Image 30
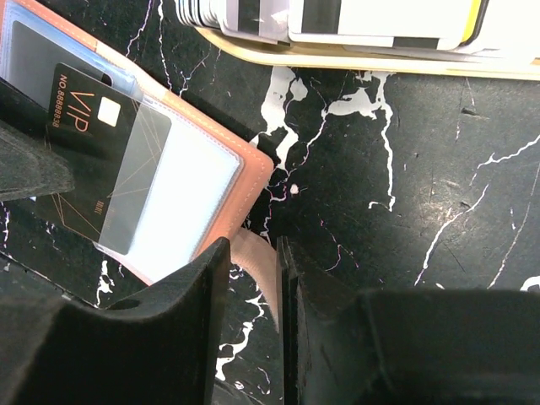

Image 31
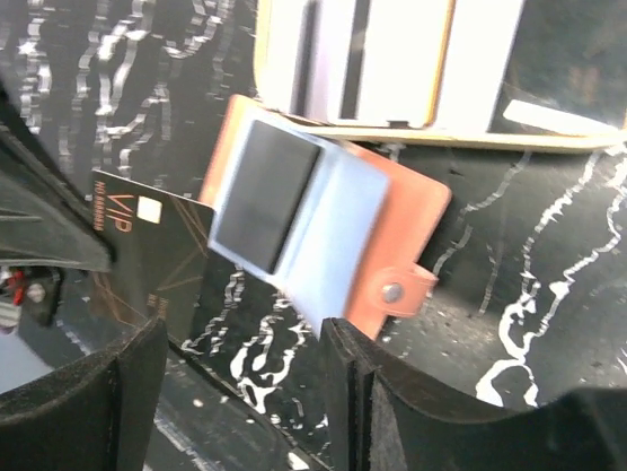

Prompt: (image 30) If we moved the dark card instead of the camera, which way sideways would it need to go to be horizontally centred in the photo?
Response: right

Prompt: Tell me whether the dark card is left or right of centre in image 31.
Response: left

